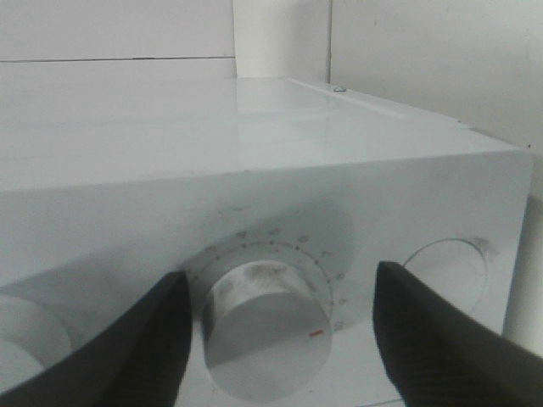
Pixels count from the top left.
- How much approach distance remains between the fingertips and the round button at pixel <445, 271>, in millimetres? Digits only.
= 17
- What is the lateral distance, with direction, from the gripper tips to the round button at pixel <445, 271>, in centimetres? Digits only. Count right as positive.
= +5.6
